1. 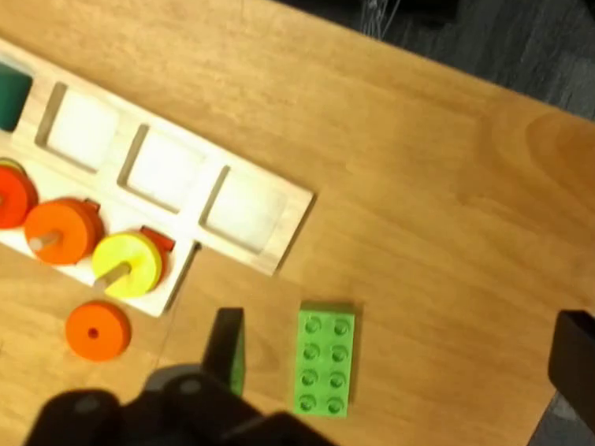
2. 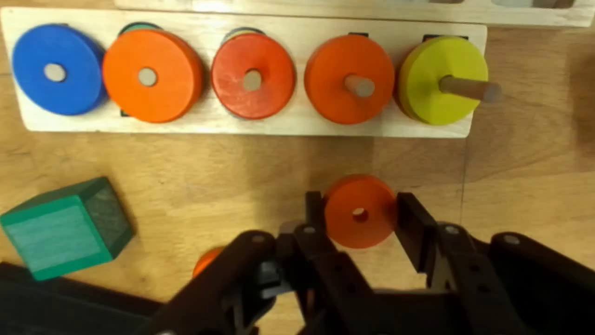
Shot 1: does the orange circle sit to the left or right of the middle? left
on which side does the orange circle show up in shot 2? left
